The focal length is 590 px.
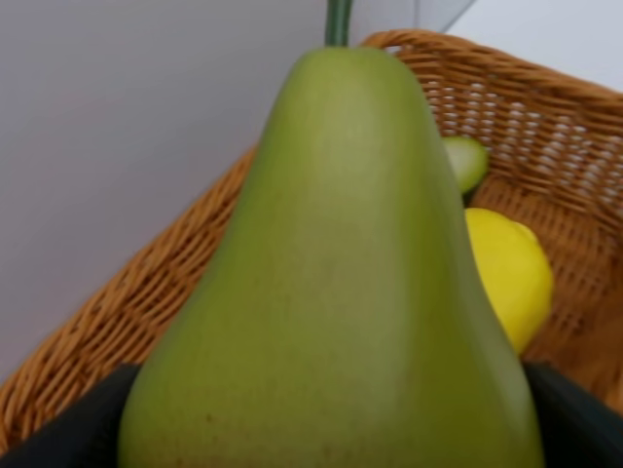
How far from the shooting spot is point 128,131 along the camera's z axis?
309 millimetres

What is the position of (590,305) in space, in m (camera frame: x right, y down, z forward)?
(0.139, 0.038, 0.299)

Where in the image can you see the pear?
(336, 293)

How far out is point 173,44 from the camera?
0.31m

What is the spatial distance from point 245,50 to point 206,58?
32mm

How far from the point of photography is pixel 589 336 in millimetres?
281

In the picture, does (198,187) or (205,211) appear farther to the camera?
(198,187)

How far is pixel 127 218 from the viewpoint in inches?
13.17

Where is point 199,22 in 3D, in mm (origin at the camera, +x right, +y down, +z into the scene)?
(-61, -110, 317)

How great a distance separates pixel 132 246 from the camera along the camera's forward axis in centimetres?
34.5

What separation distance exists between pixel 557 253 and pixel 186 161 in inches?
8.46

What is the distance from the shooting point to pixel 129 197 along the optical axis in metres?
0.33

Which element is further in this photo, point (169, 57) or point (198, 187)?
point (198, 187)

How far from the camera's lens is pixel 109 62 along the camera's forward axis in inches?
11.09

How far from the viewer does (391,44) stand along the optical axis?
37.1 cm

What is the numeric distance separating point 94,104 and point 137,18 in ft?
0.15

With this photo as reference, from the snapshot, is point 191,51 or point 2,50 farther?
point 191,51

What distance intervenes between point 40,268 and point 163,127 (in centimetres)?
9.7
